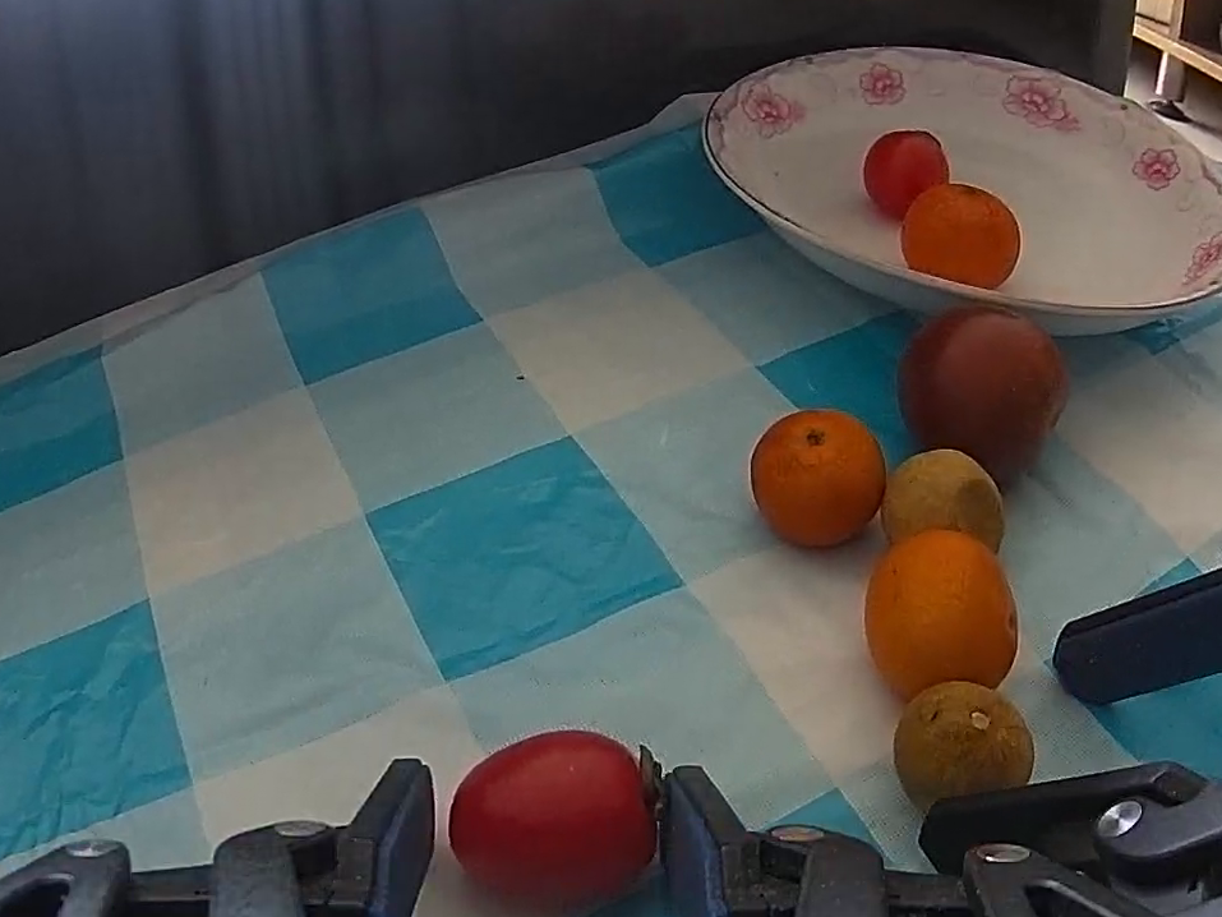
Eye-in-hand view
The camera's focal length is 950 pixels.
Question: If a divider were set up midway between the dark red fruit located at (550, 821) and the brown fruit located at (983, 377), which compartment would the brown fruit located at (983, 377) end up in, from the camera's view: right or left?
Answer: right

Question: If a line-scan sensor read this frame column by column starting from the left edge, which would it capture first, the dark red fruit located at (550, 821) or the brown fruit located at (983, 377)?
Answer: the dark red fruit

